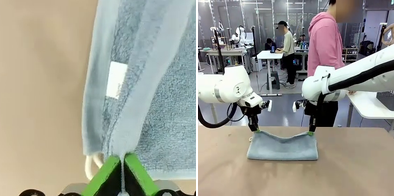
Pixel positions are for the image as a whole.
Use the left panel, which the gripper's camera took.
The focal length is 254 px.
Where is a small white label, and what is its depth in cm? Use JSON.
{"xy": [114, 81], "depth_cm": 21.3}
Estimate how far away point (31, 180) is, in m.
0.24
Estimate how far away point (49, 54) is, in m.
0.21
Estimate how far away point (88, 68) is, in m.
0.21
